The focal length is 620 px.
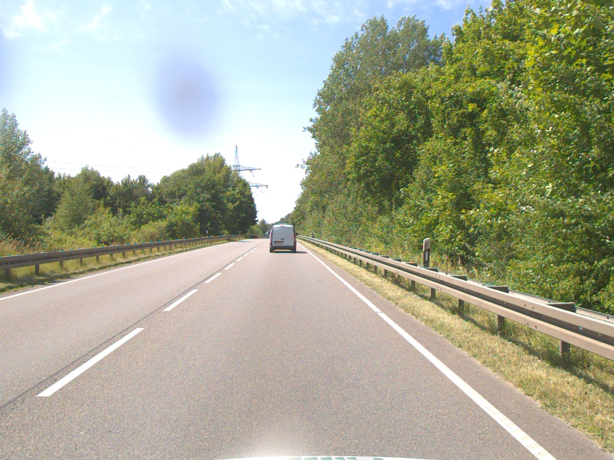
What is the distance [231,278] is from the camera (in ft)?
62.6

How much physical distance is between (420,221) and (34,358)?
19.7 m

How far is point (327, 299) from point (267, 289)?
260 cm

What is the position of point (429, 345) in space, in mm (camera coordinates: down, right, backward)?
(1462, 1632, -8299)

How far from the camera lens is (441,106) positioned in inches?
1190

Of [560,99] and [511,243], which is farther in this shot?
[511,243]

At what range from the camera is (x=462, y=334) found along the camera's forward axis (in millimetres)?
8770

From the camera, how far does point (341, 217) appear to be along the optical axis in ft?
170

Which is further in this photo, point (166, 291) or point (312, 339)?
point (166, 291)

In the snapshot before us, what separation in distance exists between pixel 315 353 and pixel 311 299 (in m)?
5.85

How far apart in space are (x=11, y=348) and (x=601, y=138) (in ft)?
27.1

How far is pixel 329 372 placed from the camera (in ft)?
22.0

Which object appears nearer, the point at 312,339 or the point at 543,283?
the point at 312,339

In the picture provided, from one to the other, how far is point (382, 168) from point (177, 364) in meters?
31.9

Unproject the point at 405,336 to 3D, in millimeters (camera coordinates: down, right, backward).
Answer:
(1458, 1412, -8949)

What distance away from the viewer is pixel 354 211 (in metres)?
50.3

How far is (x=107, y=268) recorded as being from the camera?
74.5 ft

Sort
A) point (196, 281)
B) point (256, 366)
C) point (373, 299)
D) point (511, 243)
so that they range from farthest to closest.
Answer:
point (196, 281), point (511, 243), point (373, 299), point (256, 366)

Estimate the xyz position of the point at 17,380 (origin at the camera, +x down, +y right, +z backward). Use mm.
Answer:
(1429, -2896, -6203)

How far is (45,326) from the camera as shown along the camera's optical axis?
960 centimetres

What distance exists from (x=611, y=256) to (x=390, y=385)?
4.30 meters

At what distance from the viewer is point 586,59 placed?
10.2 metres

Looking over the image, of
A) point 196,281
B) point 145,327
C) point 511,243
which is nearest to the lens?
point 145,327
